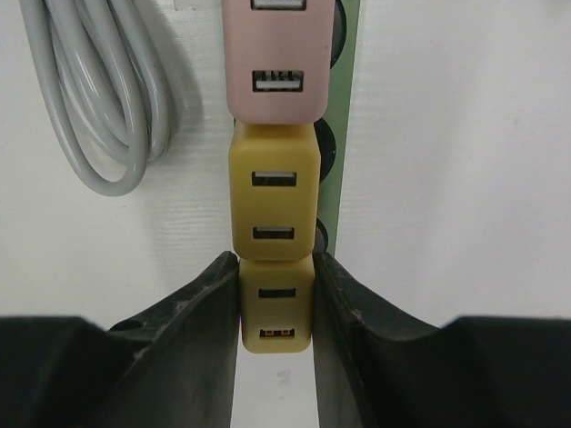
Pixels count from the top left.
How far off is the yellow plug at (277, 311) from whoever took this picture? (Unit: meters)
=> 0.123m
Is the green power strip at (345, 105) less than 0.08m out from the lens? (Y/N)
=> N
Pixel (363, 105) — depth? (Unit: meters)
=> 0.163m
What's the camera depth reading for the pink plug at (277, 60)? (Unit: meters)
=> 0.082m
